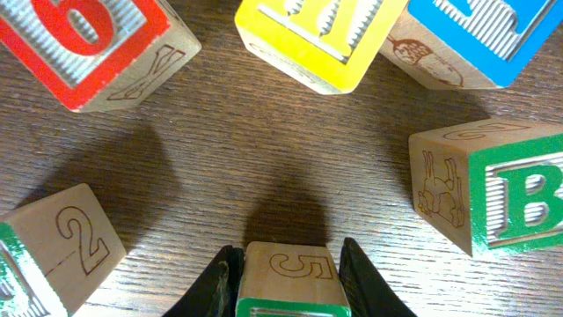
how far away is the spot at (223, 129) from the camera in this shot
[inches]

Somewhere near 3.7 in.

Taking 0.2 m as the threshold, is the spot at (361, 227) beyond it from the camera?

no

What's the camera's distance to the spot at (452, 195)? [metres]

The depth is 0.077 m.

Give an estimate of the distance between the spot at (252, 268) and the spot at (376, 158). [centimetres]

That's roughly 5.5 cm.

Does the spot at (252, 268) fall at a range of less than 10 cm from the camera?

yes

